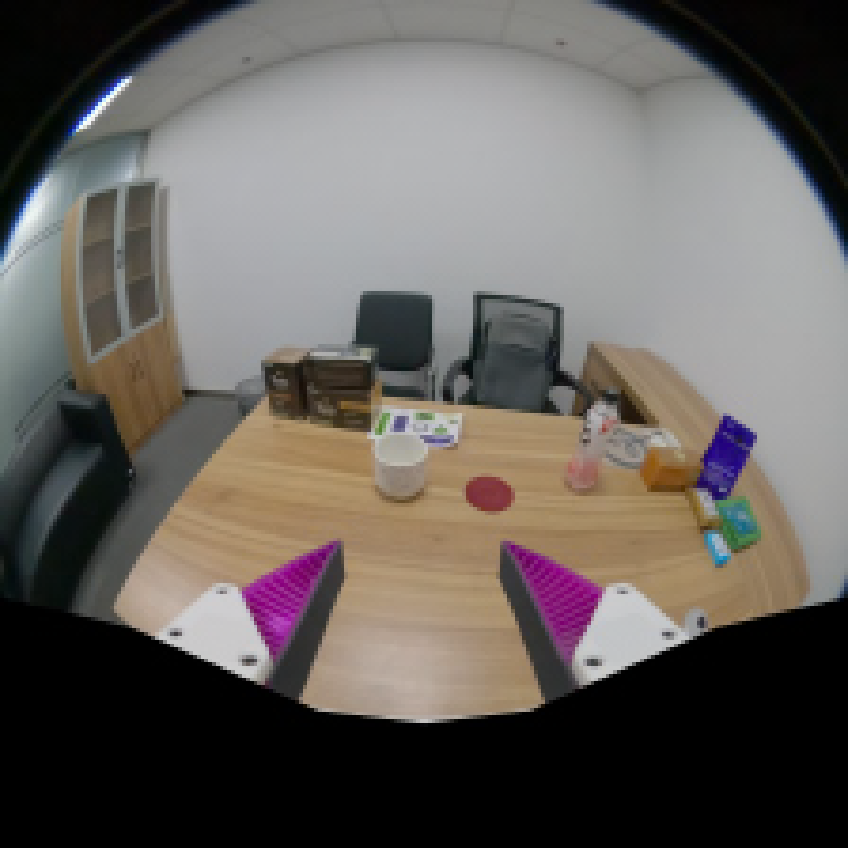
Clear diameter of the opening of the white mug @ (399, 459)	83 millimetres
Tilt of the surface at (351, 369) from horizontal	86°
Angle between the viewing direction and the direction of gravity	56°
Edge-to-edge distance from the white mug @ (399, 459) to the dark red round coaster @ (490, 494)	84 millimetres
